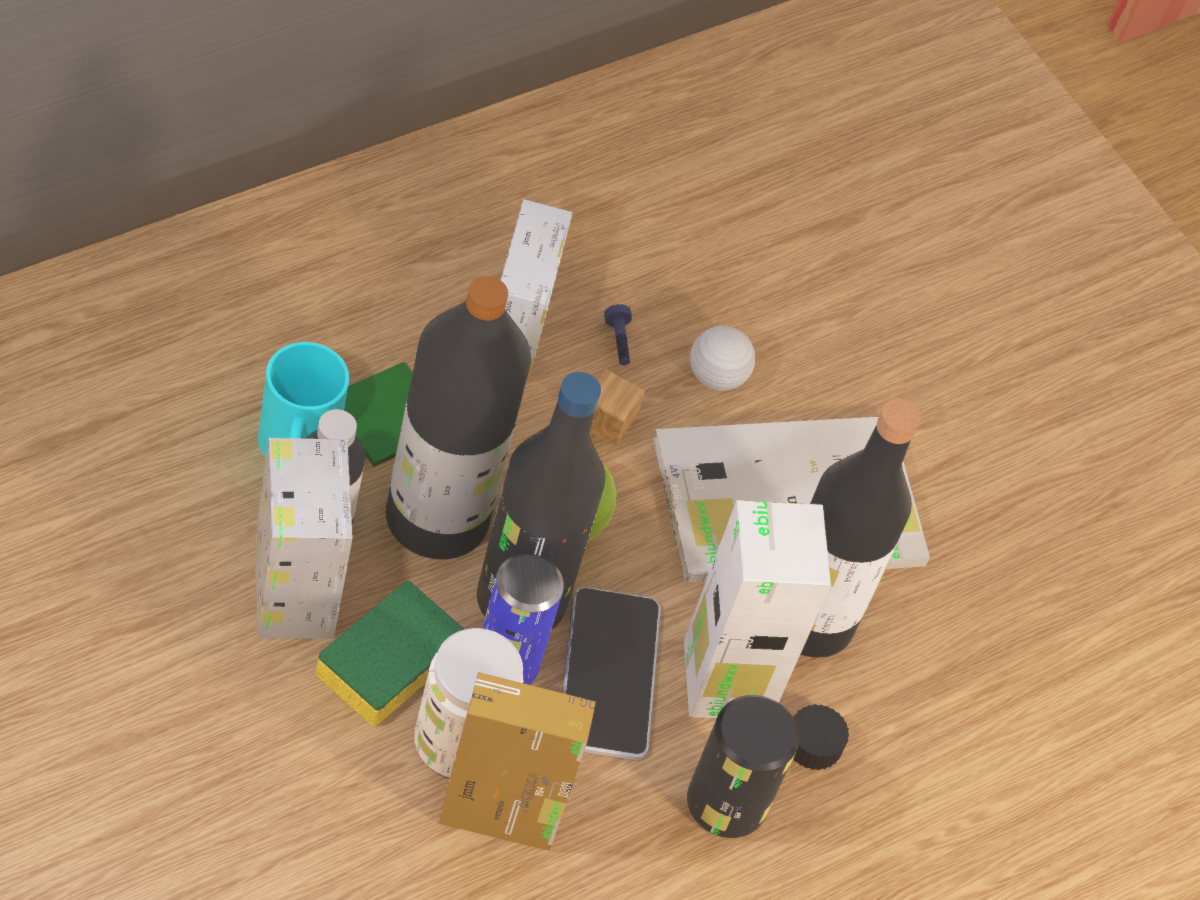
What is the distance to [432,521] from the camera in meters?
2.409

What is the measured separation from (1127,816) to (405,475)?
652mm

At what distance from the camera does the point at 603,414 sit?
2.524 metres

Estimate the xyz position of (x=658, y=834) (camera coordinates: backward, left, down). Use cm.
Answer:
(-234.7, -4.6, 30.4)

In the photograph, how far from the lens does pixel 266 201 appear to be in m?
2.634

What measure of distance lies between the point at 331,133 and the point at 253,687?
24.20 inches

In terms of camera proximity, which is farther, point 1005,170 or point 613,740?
point 1005,170

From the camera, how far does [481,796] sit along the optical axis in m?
2.271

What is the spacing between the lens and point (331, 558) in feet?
7.522

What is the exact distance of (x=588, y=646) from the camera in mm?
2423

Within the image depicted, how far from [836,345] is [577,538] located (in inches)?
17.14

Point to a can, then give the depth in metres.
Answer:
(525,607), 2.288 metres

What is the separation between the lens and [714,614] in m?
2.334

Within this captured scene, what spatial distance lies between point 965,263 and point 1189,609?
0.394 meters

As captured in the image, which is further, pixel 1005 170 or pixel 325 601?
pixel 1005 170

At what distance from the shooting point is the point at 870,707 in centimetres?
244.5

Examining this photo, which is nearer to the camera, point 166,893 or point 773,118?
point 166,893

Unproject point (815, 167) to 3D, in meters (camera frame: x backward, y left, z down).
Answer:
(-2.765, -0.201, -0.263)
